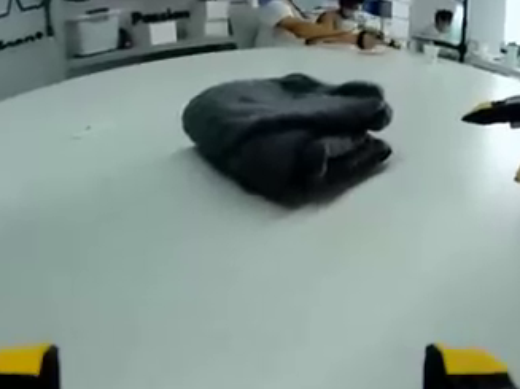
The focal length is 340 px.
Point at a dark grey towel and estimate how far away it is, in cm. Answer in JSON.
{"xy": [288, 137], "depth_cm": 29.3}
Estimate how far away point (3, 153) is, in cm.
41.9
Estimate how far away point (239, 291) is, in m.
0.211
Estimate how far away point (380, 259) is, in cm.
23.5
